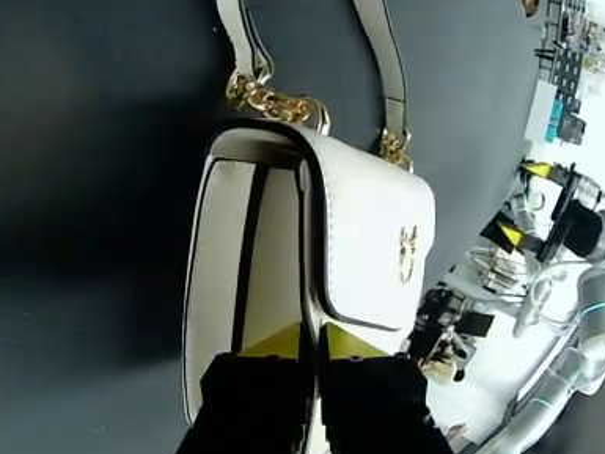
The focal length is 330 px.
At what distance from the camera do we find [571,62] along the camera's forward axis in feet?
10.565

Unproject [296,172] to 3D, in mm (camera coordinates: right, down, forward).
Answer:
(-2, -18, 109)

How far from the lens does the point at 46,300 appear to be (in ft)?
0.355

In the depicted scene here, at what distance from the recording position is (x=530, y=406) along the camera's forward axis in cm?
59.7

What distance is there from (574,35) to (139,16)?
5636mm

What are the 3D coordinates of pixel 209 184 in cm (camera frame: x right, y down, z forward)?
(-3.6, -1.6, 12.5)

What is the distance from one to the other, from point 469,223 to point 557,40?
4.939 metres

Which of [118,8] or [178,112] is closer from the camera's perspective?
[118,8]

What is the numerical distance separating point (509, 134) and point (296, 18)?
0.931m

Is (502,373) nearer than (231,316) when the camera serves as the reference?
No

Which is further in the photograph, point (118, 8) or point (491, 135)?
point (491, 135)

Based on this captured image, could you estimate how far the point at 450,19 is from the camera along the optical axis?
265 millimetres

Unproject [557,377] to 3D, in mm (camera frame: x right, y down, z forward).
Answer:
(666, 414, 621)

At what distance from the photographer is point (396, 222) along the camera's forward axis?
13.4cm

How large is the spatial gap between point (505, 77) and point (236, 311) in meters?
0.699

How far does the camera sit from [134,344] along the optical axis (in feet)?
0.508

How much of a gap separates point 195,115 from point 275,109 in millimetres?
35

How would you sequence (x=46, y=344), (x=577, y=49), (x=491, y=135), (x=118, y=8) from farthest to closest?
(x=577, y=49) > (x=491, y=135) > (x=46, y=344) > (x=118, y=8)

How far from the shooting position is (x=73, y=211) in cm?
10.7

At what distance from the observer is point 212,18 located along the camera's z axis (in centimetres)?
11.3

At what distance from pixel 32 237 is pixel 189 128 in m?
0.081

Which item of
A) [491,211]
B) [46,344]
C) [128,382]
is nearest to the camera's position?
[46,344]

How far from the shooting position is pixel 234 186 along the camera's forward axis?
0.125 metres
